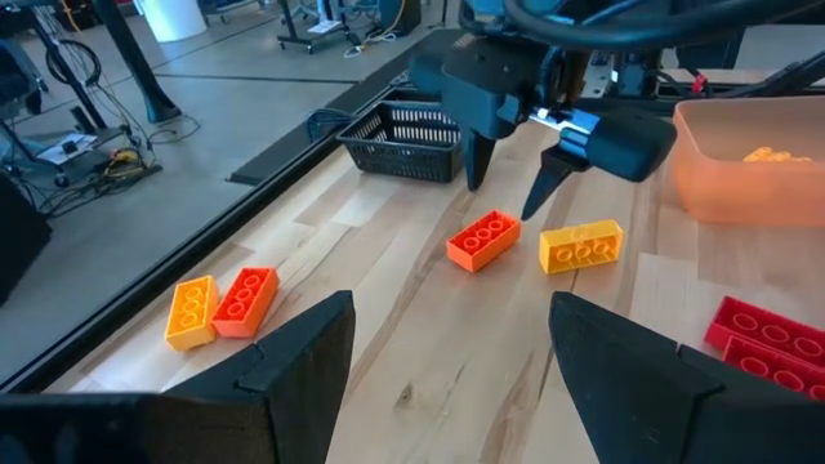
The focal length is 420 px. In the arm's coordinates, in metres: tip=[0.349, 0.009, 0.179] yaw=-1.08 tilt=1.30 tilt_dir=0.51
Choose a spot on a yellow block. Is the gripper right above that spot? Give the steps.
Yellow block: pixel (582, 245)
Where the gripper would land: below the picture
Error right in the picture ≈ 0.115 m
Error up in the picture ≈ 0.197 m
Picture right, in the arm's axes = (cos(yaw), sin(yaw)) = (cos(-1.08), sin(-1.08)) = (0.471, -0.882)
Picture up, in the arm's axes = (-sin(yaw), cos(yaw)) = (0.882, 0.471)
Move = error right * picture right + error up * picture up = 0.115 * (0.471, -0.882) + 0.197 * (0.882, 0.471) = (0.228, -0.009) m
Target = tip + move = (0.349, 0.009) + (0.228, -0.009) = (0.577, 0.000) m
Length of the move = sqrt(0.228^2 + (-0.009)^2) = 0.228 m
Lined up (within 0.02 m)? 0.228 >= 0.02, so no
